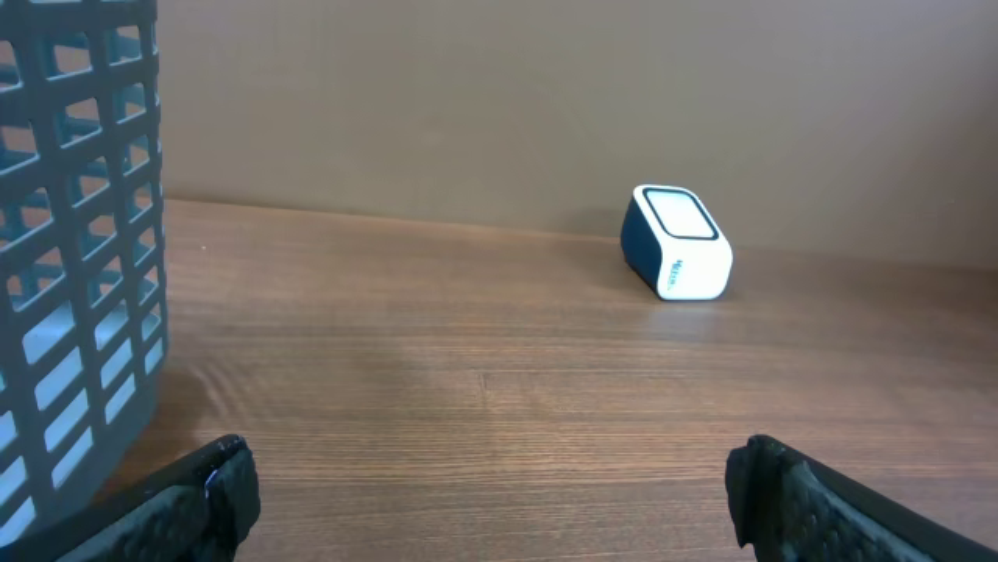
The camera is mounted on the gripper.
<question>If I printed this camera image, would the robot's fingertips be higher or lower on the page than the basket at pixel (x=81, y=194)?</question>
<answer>The robot's fingertips are lower in the camera image.</answer>
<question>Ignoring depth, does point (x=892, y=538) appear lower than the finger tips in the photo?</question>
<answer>Yes.</answer>
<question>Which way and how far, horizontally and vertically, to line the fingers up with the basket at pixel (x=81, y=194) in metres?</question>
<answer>0.162 m to the left and 0.017 m up in the tool frame.</answer>
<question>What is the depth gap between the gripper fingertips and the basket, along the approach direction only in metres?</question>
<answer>I'd say 0.119 m.</answer>
